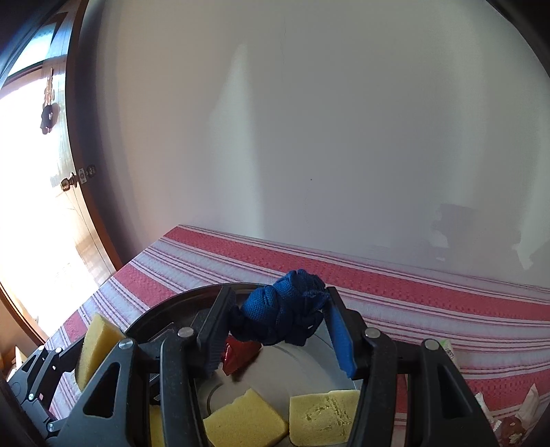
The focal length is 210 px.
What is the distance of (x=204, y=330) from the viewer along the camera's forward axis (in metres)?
0.078

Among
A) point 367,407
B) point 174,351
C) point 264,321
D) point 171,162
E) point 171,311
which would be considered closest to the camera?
point 367,407

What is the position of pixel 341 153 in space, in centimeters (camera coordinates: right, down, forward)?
(10.6, -13.4, 31.6)

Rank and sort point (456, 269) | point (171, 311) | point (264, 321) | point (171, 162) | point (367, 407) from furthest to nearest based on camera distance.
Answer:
point (171, 162) → point (456, 269) → point (171, 311) → point (264, 321) → point (367, 407)

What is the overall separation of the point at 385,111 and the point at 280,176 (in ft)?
0.708

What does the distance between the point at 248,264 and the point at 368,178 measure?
0.843ft

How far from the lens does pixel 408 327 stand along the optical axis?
0.222m

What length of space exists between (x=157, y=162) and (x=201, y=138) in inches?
7.00

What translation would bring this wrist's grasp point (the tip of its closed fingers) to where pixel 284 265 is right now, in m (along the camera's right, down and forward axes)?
(0.012, 0.015, 0.237)

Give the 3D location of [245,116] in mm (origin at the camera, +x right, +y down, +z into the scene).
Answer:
(-58, -218, 341)

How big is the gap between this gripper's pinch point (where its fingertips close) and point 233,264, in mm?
263

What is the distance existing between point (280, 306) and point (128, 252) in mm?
986

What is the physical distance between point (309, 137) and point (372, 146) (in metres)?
0.105

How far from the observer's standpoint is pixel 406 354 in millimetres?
62

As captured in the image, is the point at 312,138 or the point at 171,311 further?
the point at 312,138

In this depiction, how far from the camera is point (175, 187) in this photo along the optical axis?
487mm

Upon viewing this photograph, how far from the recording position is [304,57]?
25.1cm

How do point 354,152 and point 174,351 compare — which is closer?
point 174,351

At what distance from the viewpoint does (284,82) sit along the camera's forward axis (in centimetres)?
28.6

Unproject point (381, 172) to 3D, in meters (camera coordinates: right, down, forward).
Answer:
(0.169, -0.103, 0.304)

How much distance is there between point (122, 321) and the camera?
0.861 feet

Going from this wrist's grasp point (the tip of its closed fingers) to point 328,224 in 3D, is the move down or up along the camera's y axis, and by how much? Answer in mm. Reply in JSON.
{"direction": "up", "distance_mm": 57}

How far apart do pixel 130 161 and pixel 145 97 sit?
21.5 centimetres

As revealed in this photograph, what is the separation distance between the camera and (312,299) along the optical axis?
0.106 metres

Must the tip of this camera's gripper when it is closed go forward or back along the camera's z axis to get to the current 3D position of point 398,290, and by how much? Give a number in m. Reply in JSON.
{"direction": "forward", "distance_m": 0.152}

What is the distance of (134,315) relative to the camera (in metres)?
0.277

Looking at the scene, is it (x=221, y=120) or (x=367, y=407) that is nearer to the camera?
(x=367, y=407)
